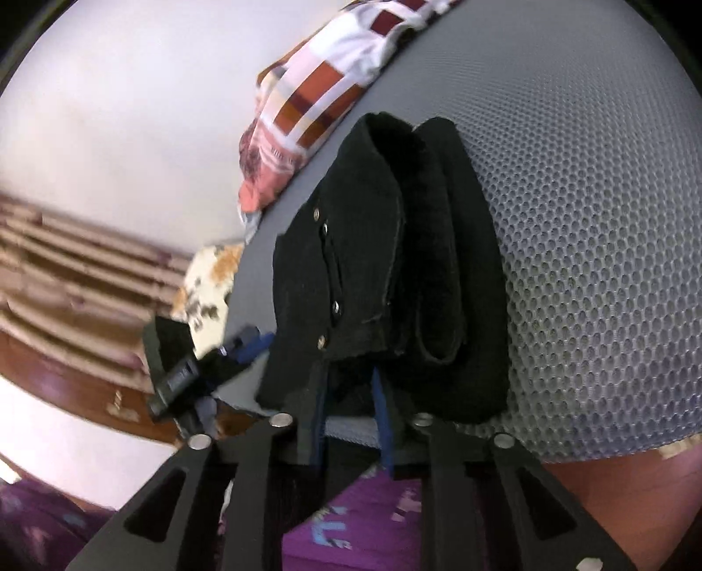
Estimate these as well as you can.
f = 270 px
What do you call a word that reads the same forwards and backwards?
A palindrome

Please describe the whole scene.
A dark gripper reaches in from the bottom toward folded black fabric on a grey, dimpled surface. Patterned cloth lies along the far edge of the surface, and there is a white wall behind it. Purple fabric shows at the bottom, with a reddish-brown floor at the lower right.

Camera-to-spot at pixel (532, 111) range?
approx. 4.7 inches

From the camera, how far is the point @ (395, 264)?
approx. 4.7 inches

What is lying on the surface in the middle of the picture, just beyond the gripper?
A folded piece of black cloth

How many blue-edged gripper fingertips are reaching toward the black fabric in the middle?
There are two blue-edged fingertips.

